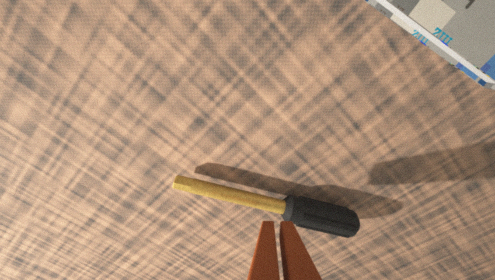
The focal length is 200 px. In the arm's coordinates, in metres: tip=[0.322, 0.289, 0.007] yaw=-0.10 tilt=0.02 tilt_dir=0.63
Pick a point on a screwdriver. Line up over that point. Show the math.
Screwdriver: at (288, 207)
Where the gripper would land: (271, 188)
Offset right in the image ≈ 0.009 m
Offset up in the image ≈ -0.003 m
Image right, in the arm's axes = (cos(yaw), sin(yaw)) = (cos(-0.10), sin(-0.10)) = (0.995, -0.100)
Image up, in the arm's axes = (-sin(yaw), cos(yaw)) = (0.100, 0.995)
Move = offset right × image right + offset up × image up = 0.009 × (0.995, -0.100) + (-0.003) × (0.100, 0.995) = (0.009, -0.004) m
Goal = tip + move = (0.322, 0.289) + (0.009, -0.004) = (0.331, 0.285) m
Length of the move = √(0.009² + (-0.004)²) = 0.010 m
Lined up to begin with (within 0.02 m)? 0.010 < 0.02, so yes
